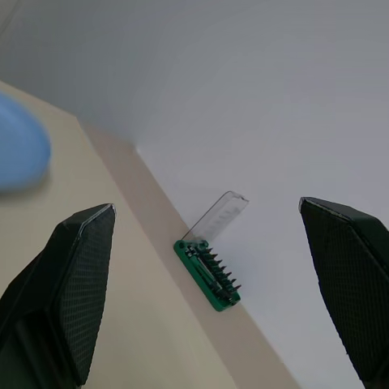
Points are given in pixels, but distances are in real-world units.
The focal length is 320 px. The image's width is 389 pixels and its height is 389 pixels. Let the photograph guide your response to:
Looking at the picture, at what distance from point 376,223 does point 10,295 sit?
80 millimetres

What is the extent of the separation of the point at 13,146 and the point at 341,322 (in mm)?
471

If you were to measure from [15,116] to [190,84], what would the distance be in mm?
464

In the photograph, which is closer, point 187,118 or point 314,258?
point 314,258

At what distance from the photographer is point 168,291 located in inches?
19.16

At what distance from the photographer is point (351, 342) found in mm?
76

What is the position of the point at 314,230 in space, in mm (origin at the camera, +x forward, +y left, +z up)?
(96, -35, -11)

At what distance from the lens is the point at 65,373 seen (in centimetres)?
6.4

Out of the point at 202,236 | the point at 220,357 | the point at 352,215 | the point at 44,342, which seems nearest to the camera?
the point at 44,342

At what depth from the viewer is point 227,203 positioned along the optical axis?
635 mm

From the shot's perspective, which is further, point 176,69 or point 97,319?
point 176,69

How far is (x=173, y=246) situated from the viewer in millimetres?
617

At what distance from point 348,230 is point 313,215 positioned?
0.82 inches

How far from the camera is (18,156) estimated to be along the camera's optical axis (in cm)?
42.3

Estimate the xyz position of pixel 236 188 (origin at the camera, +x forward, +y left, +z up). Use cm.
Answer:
(71.1, -9.2, 1.4)

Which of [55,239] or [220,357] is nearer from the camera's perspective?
[55,239]

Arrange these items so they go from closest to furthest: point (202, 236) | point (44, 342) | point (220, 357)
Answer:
point (44, 342)
point (220, 357)
point (202, 236)

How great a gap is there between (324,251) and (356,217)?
0.048ft

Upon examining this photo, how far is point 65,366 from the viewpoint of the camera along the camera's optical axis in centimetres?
6.3

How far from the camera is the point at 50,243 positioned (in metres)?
0.069

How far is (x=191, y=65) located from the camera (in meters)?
0.824

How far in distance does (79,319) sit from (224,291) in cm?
56.1

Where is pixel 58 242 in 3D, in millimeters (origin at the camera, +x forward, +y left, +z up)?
(69, 30, -11)
